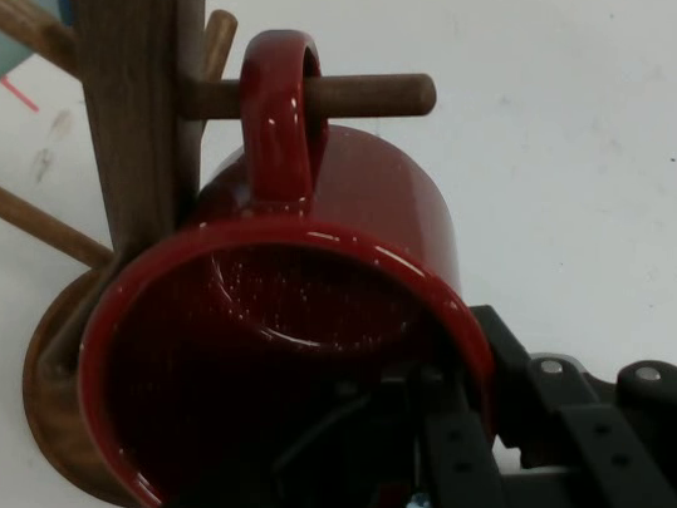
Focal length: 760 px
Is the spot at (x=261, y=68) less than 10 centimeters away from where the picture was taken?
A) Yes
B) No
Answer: B) No
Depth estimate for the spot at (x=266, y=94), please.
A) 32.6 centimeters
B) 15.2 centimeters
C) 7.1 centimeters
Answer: B) 15.2 centimeters
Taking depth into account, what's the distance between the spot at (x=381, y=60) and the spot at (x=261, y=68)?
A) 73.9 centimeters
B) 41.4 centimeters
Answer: B) 41.4 centimeters
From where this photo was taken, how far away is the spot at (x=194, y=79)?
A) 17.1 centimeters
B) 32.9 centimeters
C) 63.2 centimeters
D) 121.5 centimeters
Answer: A) 17.1 centimeters
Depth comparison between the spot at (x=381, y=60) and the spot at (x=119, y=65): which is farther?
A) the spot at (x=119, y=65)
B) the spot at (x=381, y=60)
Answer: B) the spot at (x=381, y=60)
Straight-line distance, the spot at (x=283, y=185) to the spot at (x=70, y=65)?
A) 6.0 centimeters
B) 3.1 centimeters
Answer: A) 6.0 centimeters
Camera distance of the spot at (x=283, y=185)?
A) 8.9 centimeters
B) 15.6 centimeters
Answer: B) 15.6 centimeters
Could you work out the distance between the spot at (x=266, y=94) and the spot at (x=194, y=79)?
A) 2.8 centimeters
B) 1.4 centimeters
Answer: A) 2.8 centimeters
